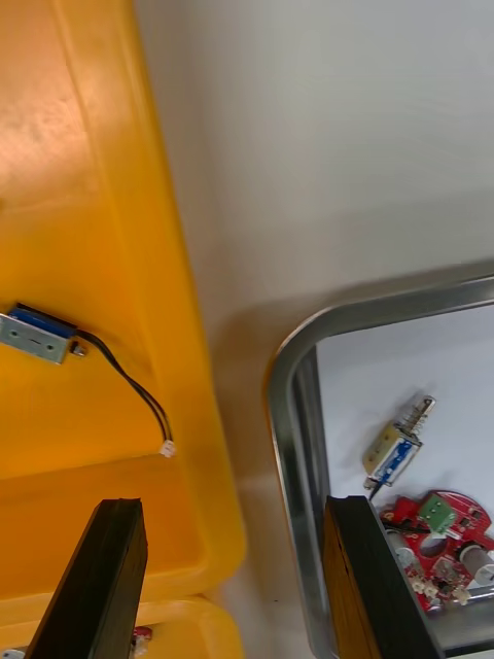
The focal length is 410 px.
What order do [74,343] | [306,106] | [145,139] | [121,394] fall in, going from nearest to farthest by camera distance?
[145,139], [306,106], [74,343], [121,394]

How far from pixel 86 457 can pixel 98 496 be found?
2.3cm

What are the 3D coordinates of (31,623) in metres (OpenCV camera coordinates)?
(-0.084, 0.125, 0.164)

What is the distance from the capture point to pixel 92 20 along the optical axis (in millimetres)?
88

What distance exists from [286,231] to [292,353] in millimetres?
54

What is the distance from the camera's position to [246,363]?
20.1 centimetres

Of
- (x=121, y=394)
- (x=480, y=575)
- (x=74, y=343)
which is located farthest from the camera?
(x=480, y=575)

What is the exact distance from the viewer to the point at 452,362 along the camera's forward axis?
20.5cm

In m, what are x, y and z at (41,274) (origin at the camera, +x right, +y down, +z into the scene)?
(-0.085, -0.020, 0.174)

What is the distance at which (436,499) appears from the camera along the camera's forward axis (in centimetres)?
23.2

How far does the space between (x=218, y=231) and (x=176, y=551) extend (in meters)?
0.134

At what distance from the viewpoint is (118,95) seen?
0.309ft

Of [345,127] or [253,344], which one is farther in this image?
[253,344]

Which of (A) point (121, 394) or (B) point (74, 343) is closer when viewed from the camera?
(B) point (74, 343)

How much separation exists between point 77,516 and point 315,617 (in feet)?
0.499

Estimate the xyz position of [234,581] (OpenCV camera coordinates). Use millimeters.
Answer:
(-2, 171, 262)

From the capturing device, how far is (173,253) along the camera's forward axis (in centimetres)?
11.0

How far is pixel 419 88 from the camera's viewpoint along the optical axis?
0.159 metres

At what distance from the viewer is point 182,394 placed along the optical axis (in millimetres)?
126

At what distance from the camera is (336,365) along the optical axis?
0.201 m

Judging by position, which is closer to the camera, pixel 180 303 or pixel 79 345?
pixel 180 303

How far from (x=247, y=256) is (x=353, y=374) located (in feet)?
0.264
